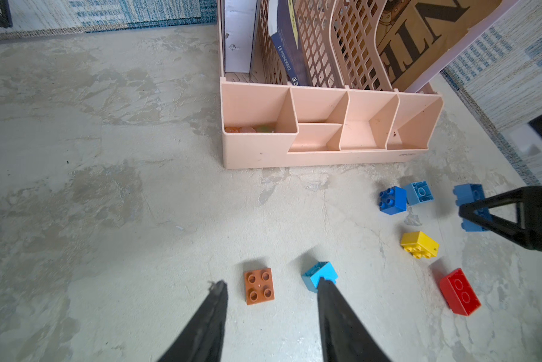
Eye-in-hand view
Looking at this image, which object is farther from the gripper's fingertips: the pink organiser seen at (309, 159) or the brown card? The brown card
If the robot picked up the brown card, would it need to carry it left or right to reach the brown brick seen at (259, 286)? Left
quick one: in the image, would the brown brick seen at (259, 286) go down or up to get to the pink organiser seen at (309, 159)? Up
Is a 20 cm forward movement of the gripper going to undershoot the brown brick seen at (259, 286) with the fingertips? Reply YES or NO. NO
